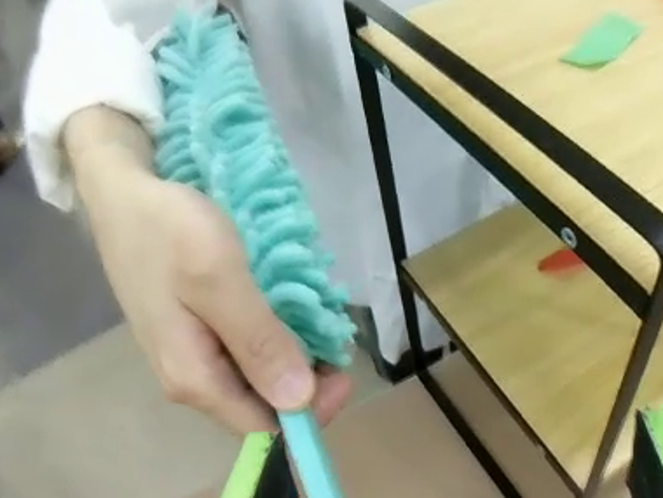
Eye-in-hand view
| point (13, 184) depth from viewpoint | 103 in. |
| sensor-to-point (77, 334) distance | 77 in. |
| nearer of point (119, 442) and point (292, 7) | Point (292, 7). |
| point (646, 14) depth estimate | 10 in. |
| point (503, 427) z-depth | 20 in. |
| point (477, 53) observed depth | 10 in. |
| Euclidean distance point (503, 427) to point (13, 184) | 106 in. |
